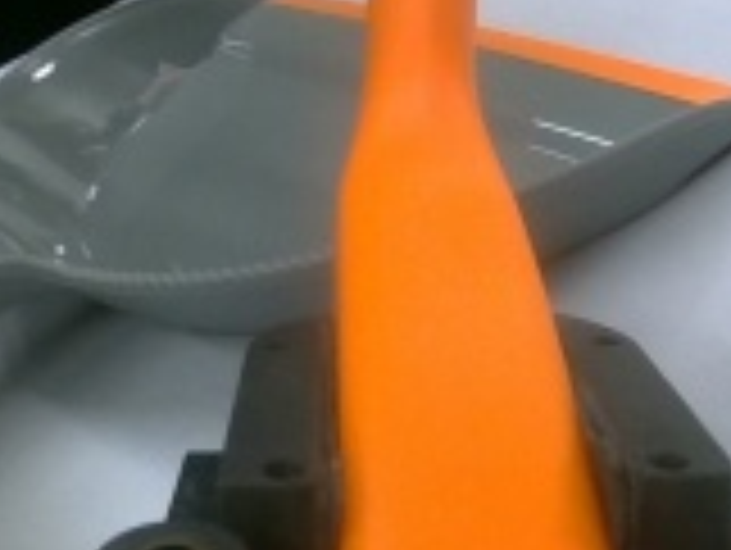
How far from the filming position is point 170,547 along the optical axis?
0.07 metres

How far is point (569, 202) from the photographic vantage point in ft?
0.62

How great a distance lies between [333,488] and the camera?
80 millimetres

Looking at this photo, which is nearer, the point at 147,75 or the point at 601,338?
the point at 601,338

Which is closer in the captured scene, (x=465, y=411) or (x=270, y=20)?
(x=465, y=411)

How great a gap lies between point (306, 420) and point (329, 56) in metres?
0.22

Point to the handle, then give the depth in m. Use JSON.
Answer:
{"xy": [451, 479], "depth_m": 0.080}

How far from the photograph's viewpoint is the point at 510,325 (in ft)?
0.30

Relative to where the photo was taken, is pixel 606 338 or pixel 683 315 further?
pixel 683 315

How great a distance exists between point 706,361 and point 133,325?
122 mm

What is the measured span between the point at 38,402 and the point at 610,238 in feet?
0.41

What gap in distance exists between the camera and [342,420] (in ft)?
0.29

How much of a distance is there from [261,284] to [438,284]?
88 millimetres

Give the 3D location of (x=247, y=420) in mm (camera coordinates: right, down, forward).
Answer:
(-10, 13, 85)

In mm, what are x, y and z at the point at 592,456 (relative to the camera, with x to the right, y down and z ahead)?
(19, 15, 82)

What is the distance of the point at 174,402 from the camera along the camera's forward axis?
0.650 feet

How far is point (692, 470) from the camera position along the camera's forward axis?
0.07 meters

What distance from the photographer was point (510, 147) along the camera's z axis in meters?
0.23
